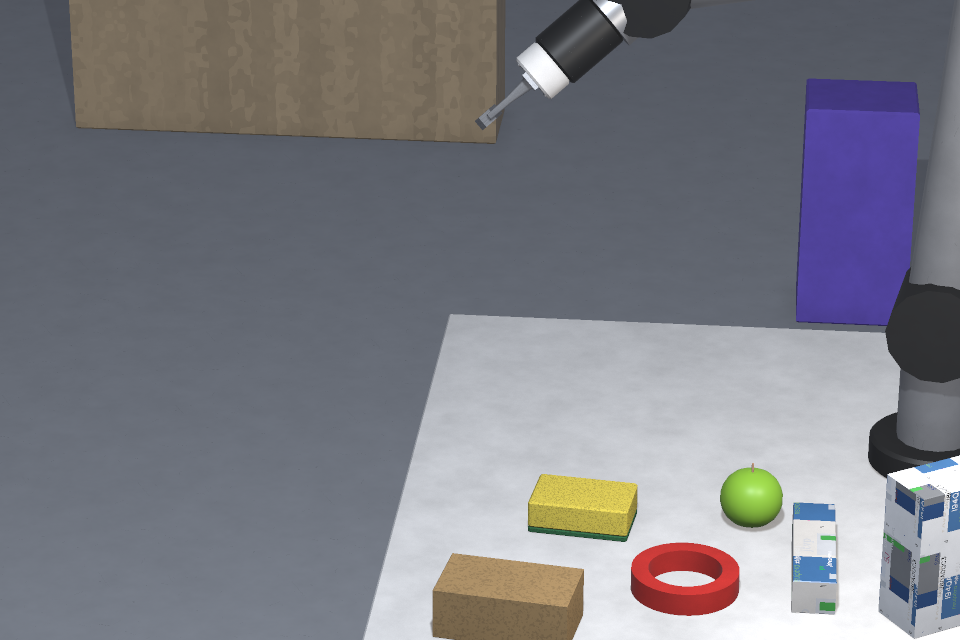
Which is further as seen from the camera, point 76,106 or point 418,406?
point 76,106

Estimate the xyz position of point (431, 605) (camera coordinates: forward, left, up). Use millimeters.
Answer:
(3009, 49, -290)

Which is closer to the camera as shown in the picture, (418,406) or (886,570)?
(886,570)

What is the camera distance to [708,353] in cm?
357.1

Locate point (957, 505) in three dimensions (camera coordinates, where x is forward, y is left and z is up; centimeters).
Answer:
(291.0, -46.9, -18.2)

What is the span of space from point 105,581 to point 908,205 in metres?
1.650

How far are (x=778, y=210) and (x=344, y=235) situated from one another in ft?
2.842

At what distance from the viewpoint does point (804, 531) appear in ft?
10.100

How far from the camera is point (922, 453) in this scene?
10.659ft

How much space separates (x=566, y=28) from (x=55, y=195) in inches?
112.26

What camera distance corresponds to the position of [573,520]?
10.286 ft

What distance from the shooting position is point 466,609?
2.928 metres

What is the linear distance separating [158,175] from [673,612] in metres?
3.219

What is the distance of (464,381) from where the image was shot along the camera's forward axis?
349.6cm

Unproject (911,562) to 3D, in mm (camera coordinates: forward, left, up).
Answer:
(2927, -426, -240)

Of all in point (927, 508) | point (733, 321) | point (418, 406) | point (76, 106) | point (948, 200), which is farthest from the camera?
point (76, 106)

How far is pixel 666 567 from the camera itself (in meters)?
3.070

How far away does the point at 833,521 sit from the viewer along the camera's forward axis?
10.167 feet

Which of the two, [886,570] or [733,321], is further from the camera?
[733,321]

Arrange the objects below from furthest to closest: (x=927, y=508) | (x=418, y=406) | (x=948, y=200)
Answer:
(x=418, y=406)
(x=948, y=200)
(x=927, y=508)

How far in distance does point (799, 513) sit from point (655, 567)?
17.2 centimetres

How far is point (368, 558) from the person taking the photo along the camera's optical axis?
179.55 inches

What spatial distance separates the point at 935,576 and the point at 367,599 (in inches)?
64.68
